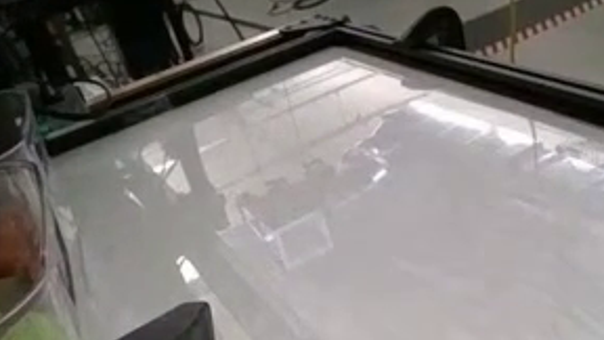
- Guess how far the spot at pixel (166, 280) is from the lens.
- 44.0 centimeters
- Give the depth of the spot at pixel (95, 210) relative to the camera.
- 57.3 centimeters
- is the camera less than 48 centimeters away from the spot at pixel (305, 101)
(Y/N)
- N
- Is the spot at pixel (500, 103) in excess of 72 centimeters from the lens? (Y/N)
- N
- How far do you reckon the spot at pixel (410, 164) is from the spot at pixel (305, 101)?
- 21.1 centimeters
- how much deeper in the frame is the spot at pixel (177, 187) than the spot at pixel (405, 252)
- 18.3 centimeters
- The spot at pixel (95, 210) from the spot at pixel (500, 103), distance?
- 34.0 centimeters
